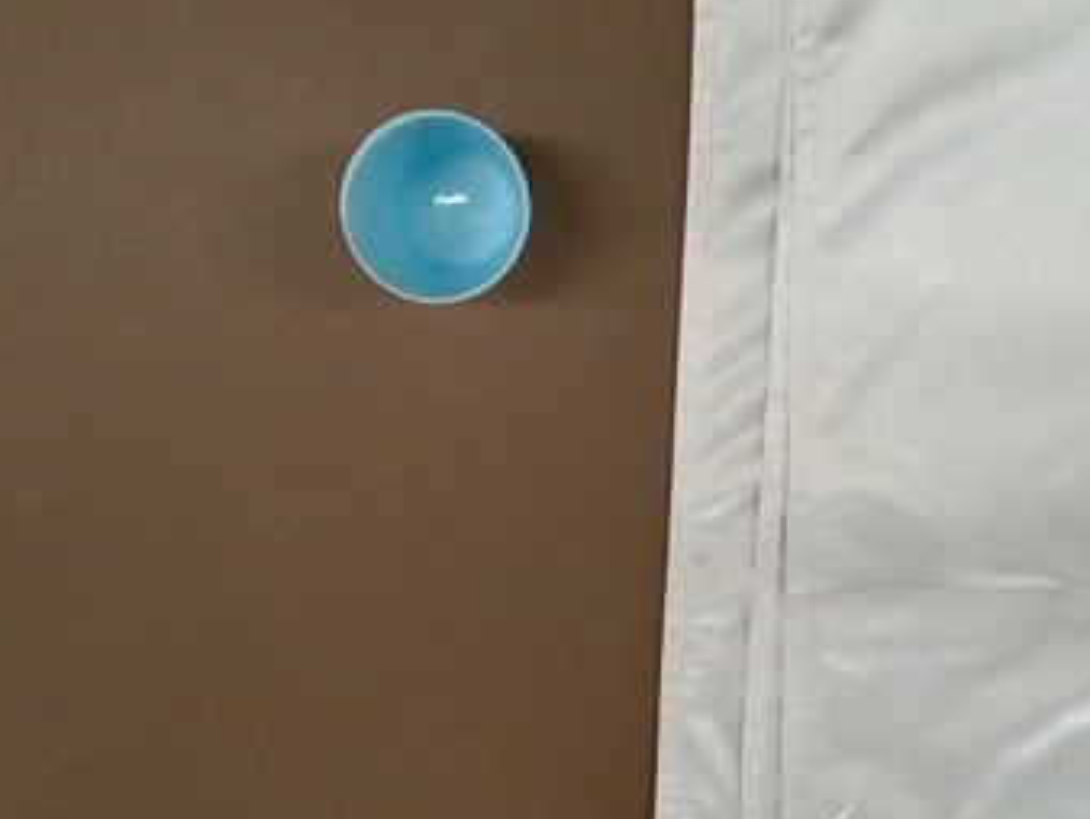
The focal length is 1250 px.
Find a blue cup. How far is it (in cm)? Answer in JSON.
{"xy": [436, 198], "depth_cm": 56.1}
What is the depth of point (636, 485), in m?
0.59
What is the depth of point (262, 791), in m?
0.63
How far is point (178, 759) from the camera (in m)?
0.63
